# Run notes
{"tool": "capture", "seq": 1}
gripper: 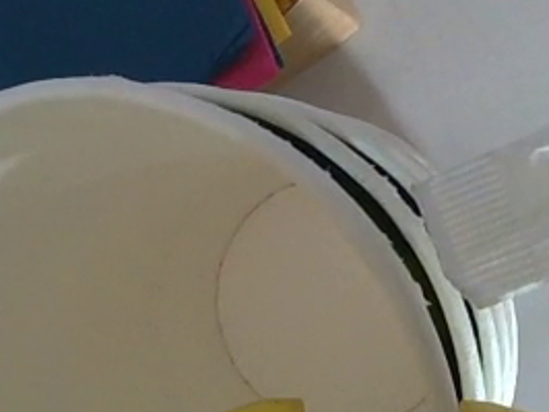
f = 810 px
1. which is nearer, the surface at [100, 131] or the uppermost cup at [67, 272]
the surface at [100, 131]
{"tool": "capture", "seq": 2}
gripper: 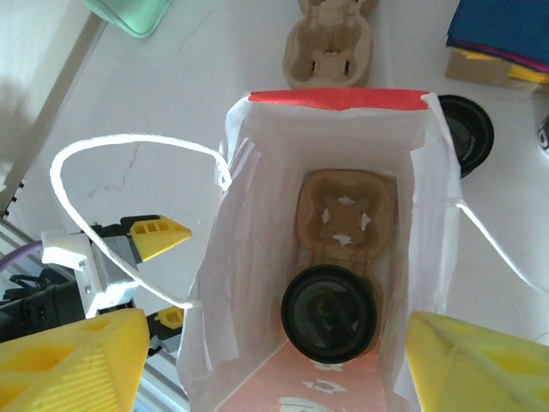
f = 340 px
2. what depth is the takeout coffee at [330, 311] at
30.6cm
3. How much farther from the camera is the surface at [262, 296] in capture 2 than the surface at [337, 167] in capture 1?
21.9cm
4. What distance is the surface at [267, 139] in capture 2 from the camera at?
25.5cm
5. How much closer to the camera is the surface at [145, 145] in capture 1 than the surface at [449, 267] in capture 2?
5.8cm
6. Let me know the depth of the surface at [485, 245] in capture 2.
38.8cm
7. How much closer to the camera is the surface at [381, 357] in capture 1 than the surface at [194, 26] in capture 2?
39.9cm
